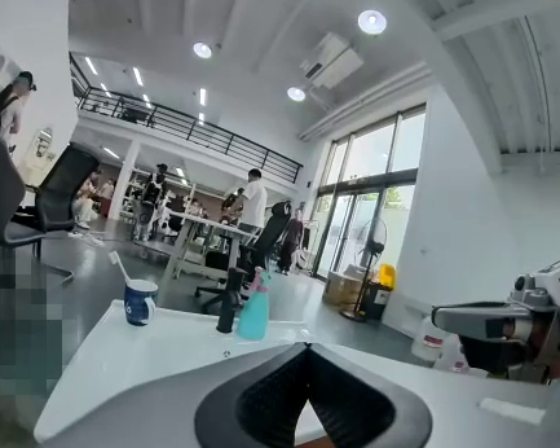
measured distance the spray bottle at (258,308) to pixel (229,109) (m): 7.01
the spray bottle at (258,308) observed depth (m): 0.48
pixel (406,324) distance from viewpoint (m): 2.07
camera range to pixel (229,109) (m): 6.05
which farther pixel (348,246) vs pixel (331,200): pixel (331,200)
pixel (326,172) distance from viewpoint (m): 5.94
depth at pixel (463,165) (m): 2.08
